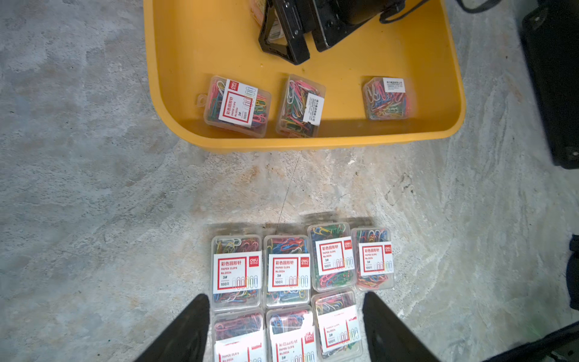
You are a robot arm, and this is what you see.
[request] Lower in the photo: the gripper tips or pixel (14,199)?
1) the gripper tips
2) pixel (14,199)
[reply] 1
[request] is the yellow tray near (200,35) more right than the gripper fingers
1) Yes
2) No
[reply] 2
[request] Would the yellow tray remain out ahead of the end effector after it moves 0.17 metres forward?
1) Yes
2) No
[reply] 1
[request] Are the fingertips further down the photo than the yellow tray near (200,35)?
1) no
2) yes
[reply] 2
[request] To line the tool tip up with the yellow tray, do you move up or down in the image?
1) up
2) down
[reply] 1
